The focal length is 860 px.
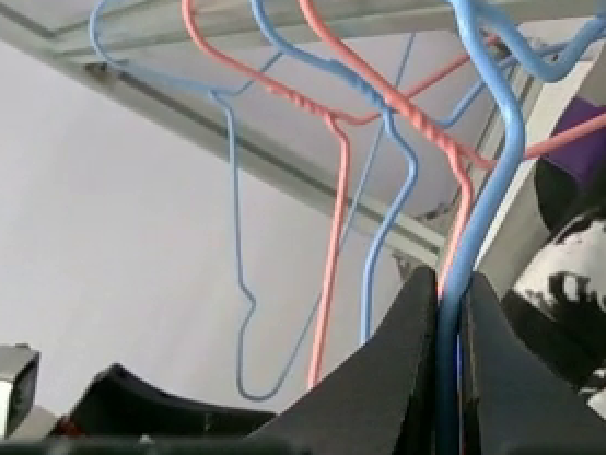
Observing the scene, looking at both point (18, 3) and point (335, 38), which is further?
point (18, 3)

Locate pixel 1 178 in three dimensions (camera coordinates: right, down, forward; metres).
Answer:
(-0.285, -0.049, 0.885)

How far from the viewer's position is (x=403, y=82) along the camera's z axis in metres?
1.066

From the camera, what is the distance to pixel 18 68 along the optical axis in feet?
2.860

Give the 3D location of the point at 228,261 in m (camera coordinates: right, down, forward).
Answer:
(-0.079, 0.037, 0.991)

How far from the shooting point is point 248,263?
3.286ft

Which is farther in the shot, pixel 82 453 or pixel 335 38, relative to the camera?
pixel 335 38

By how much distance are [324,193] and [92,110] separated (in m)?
0.248

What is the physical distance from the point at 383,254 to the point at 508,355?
38.43 inches

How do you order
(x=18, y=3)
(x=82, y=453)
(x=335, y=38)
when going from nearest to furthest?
(x=82, y=453) → (x=335, y=38) → (x=18, y=3)

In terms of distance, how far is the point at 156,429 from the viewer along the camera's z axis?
60.1 centimetres

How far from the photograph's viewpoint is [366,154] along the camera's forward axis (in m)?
1.024

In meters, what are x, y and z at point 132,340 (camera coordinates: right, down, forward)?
(-0.176, 0.118, 0.965)

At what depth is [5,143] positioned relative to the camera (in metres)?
0.881

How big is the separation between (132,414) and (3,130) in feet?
1.281

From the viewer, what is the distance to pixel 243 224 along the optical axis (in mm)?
990

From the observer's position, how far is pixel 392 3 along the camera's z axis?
9.47 inches

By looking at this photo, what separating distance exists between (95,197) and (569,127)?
580 millimetres

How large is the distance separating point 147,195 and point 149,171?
1.00 inches

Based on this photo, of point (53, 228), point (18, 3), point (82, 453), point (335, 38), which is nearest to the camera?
point (82, 453)

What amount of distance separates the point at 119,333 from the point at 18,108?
253 mm

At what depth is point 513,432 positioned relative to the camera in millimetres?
74

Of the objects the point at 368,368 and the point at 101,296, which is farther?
the point at 101,296
